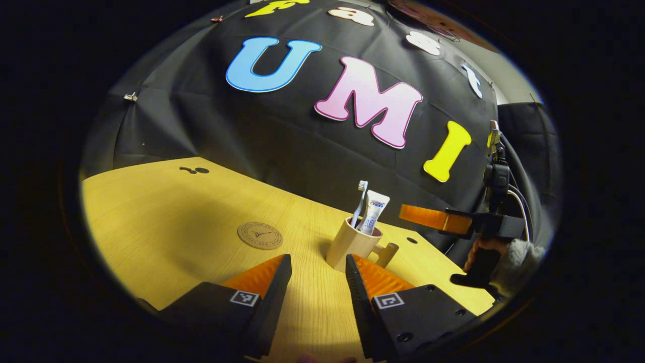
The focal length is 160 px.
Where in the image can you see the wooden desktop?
(166,212)

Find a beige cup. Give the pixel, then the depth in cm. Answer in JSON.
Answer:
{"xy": [348, 245], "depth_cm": 26.2}

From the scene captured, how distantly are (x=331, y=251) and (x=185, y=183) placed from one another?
423 mm

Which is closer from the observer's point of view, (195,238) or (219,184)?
(195,238)

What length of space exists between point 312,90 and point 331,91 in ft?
0.206

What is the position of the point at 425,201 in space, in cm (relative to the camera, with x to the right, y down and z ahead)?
(48.0, 8.6, 64.6)

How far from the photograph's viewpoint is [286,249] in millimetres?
279

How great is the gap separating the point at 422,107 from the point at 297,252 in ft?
2.319

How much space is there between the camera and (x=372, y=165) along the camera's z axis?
0.574 metres

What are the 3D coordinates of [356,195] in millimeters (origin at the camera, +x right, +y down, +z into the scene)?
(135, 44, 631)

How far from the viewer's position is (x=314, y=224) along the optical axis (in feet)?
1.427

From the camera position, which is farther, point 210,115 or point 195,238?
point 210,115

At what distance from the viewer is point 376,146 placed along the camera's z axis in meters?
0.543

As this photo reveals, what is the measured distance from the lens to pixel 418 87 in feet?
1.500

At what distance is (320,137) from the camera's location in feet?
1.744

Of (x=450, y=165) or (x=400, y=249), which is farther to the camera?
(x=450, y=165)

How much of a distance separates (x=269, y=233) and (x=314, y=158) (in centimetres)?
34.9

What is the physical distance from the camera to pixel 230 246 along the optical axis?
222 millimetres

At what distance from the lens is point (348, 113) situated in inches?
19.31

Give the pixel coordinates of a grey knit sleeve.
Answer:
(514, 250)

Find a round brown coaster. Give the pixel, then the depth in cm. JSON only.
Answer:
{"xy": [260, 235], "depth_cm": 29.0}

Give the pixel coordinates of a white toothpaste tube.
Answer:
(374, 212)
